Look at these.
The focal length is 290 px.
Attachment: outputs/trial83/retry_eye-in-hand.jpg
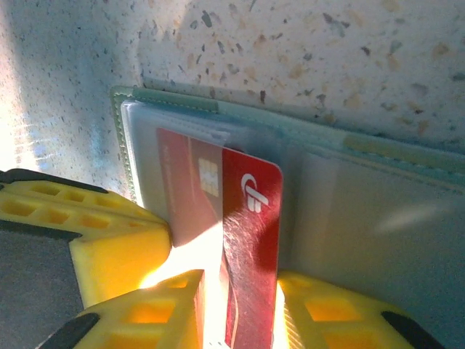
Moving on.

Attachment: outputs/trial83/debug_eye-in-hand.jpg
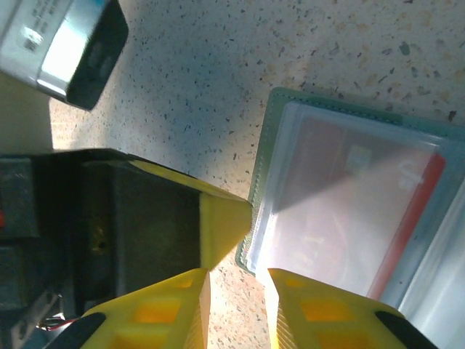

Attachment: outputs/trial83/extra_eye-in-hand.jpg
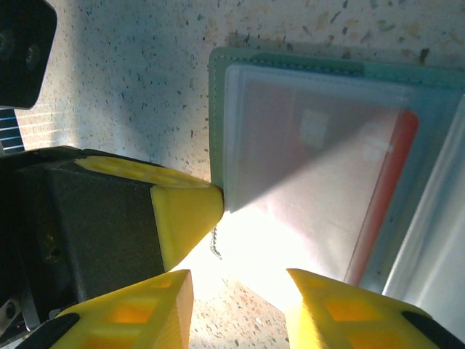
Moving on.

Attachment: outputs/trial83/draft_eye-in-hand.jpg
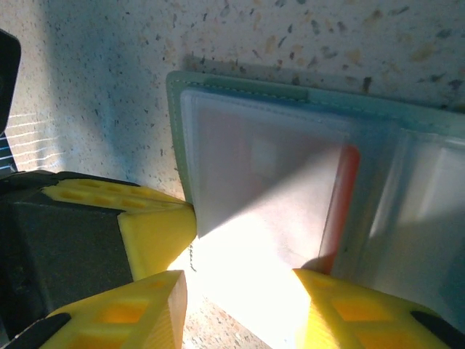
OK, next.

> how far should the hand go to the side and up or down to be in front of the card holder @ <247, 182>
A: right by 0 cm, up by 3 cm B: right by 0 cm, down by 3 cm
A
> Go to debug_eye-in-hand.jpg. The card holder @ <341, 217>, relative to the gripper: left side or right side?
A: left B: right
B
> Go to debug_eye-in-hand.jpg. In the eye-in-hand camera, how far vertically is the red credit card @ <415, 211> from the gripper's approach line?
Up by 2 cm.
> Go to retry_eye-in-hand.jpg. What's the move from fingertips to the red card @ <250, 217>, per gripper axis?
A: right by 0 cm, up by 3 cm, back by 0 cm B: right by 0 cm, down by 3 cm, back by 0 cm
A
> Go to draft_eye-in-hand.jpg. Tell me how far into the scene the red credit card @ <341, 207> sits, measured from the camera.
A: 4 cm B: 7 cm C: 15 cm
B
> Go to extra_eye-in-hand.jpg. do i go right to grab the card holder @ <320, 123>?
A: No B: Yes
B
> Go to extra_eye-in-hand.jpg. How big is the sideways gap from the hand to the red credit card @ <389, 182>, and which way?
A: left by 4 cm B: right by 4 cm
B
